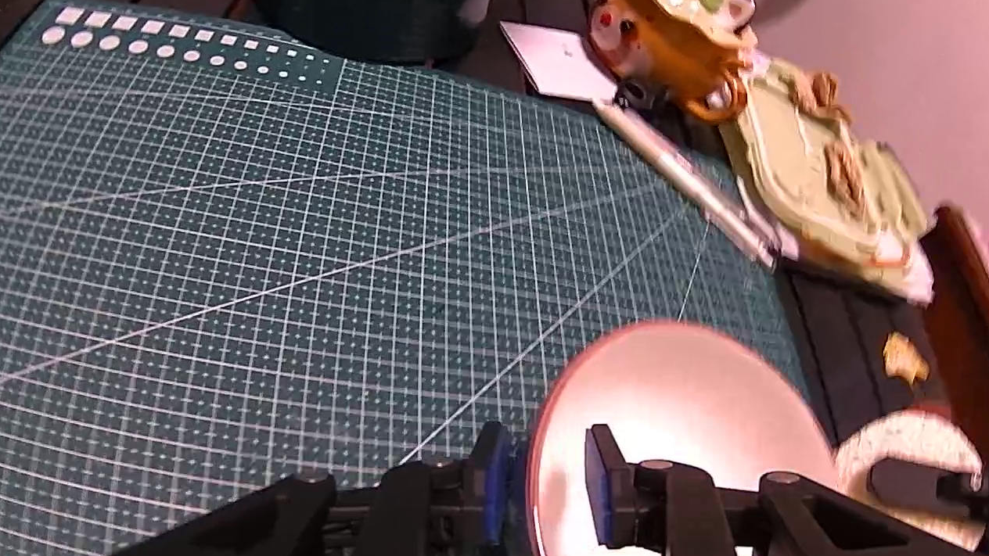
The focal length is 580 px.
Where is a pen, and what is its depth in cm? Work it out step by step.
Position in the image: (648, 143)
Endpoints: (606, 102), (774, 261)
Apparent size = √((774 − 606)² + (261 − 102)²) = 231 px
Actual size ≈ 13.9 cm
Distance = focal length × actual size / apparent size = 580 × 13.9 / 231 = 34.9 cm
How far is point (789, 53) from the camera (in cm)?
140.4
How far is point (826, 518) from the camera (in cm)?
8.3
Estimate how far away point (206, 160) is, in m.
0.20
